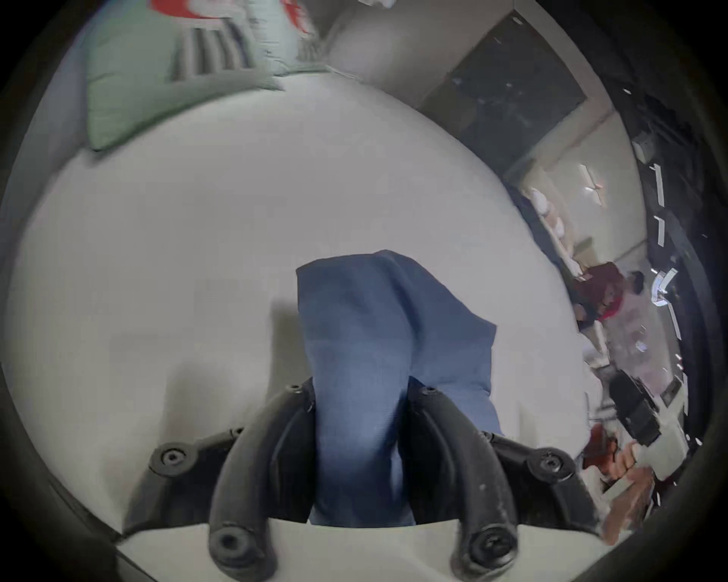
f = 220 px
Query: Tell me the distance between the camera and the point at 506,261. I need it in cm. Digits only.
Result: 41.0
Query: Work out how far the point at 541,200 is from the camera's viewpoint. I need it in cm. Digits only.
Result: 203.4
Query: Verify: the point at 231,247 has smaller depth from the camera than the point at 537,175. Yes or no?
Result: Yes
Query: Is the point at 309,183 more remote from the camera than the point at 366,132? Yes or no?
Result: No
